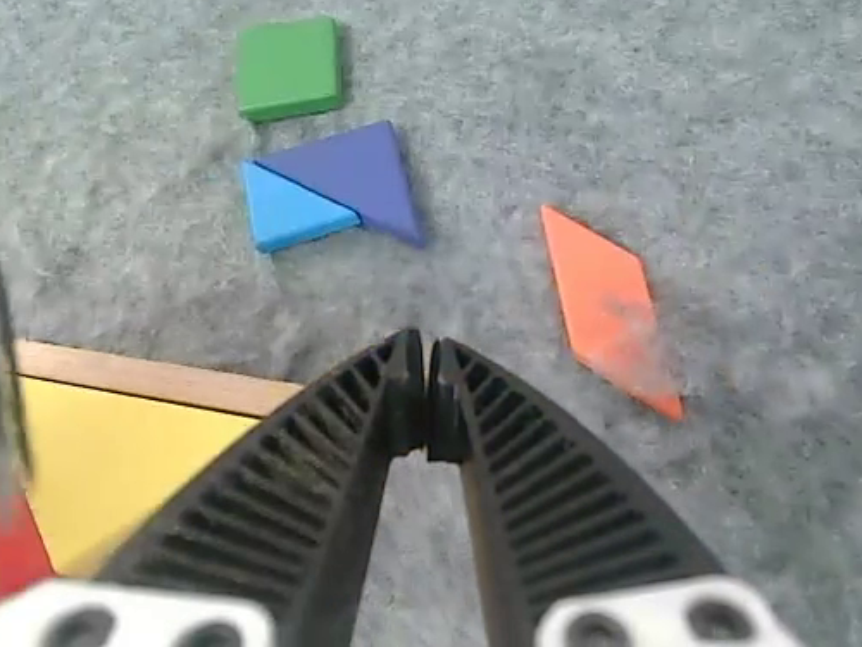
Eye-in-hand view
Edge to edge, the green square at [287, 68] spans 1.6 inches.
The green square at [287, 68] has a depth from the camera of 10.9 inches.
